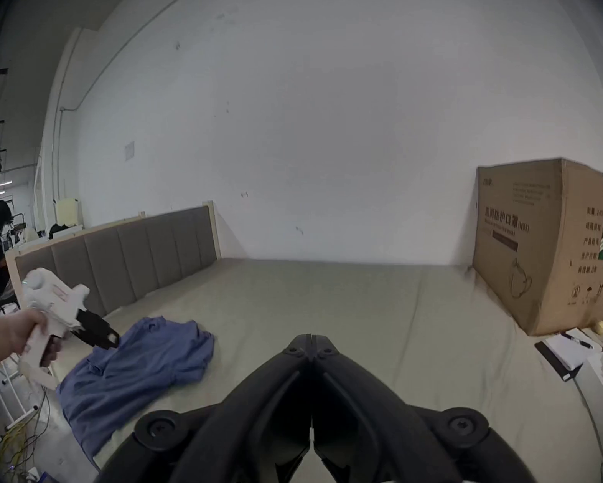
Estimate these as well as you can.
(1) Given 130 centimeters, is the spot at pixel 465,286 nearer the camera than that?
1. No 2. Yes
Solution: 2
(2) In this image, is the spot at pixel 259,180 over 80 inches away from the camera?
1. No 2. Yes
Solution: 1
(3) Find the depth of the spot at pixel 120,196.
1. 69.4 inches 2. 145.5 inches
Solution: 1
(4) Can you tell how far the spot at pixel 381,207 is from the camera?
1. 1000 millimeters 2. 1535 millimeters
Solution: 1
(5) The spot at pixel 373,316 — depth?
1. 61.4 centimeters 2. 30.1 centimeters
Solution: 1
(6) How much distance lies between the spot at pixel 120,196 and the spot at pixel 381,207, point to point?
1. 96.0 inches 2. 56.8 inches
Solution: 1
